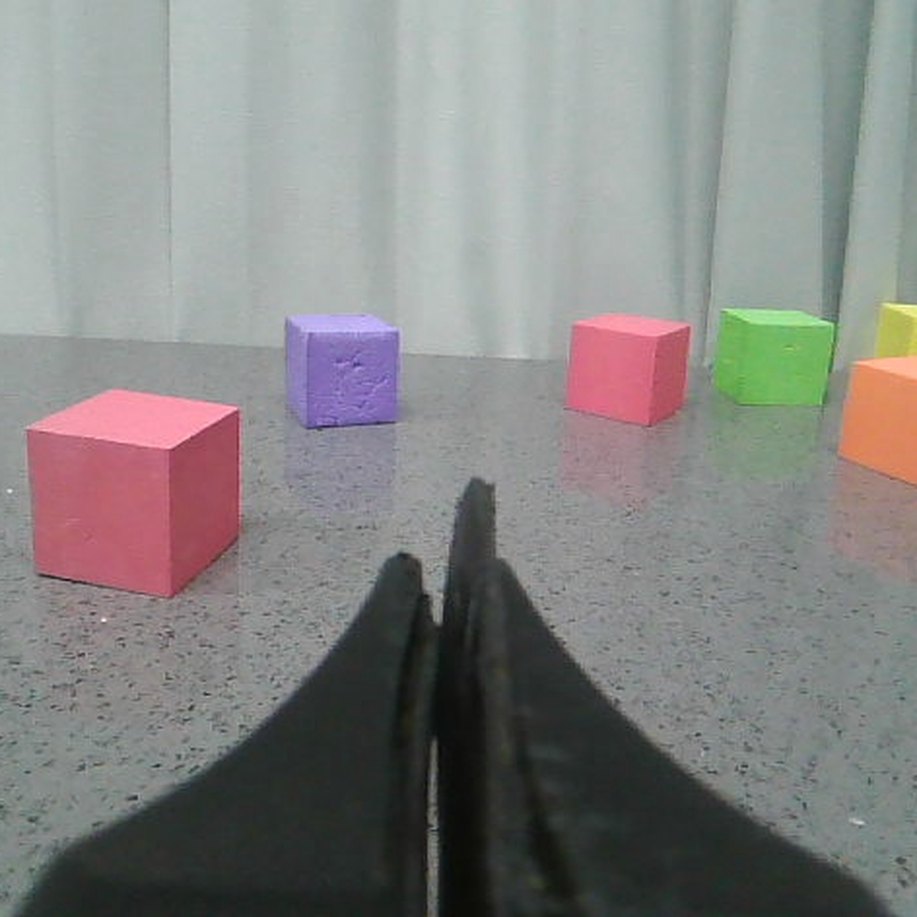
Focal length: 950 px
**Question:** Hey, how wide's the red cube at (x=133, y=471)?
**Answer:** 79 millimeters.

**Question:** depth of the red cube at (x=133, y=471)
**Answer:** 353 millimeters.

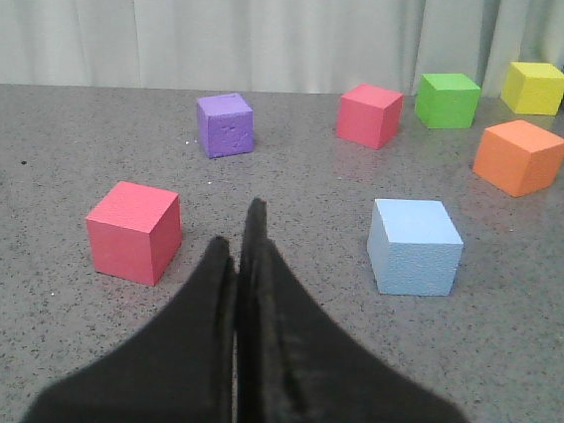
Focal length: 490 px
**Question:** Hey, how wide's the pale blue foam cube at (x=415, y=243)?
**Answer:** 85 millimeters.

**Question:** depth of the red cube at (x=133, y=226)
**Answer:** 402 millimeters.

